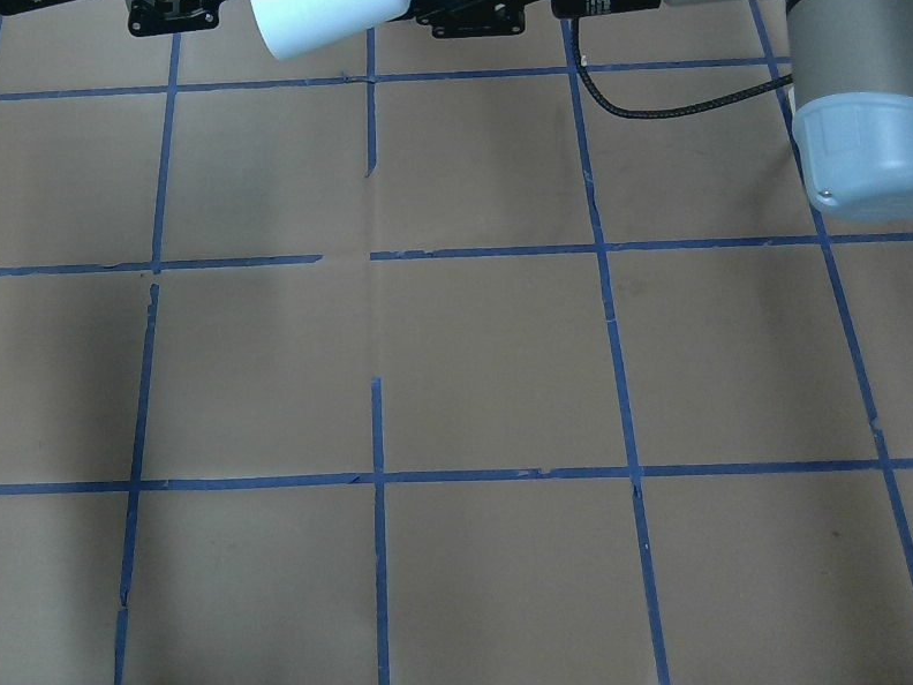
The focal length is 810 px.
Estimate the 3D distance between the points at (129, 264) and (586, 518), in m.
0.547
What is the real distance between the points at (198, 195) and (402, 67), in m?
0.293
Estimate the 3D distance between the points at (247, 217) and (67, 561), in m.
0.397
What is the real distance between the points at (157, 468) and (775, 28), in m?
0.883
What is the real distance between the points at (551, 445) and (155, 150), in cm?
55.9
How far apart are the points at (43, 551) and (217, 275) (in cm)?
32.4
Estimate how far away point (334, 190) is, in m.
0.921
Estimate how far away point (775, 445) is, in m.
0.778
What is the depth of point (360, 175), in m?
0.931
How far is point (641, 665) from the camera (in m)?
0.707
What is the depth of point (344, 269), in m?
0.881
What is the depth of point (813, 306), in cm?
83.5
